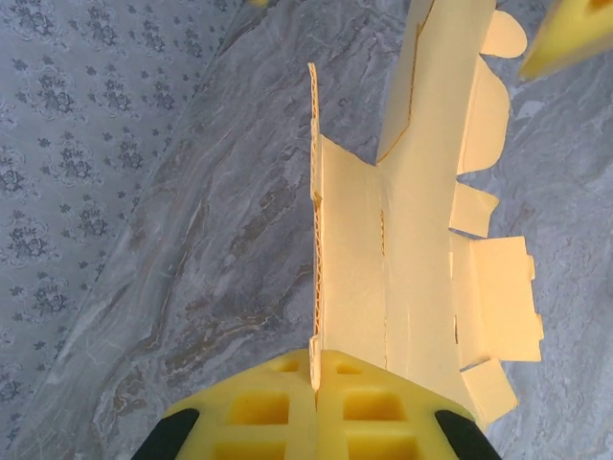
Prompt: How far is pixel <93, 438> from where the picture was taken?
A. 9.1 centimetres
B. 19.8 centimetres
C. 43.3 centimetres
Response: C

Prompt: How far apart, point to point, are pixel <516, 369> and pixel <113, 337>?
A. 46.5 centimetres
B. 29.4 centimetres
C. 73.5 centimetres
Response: A

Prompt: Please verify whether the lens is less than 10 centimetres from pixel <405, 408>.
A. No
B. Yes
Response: B

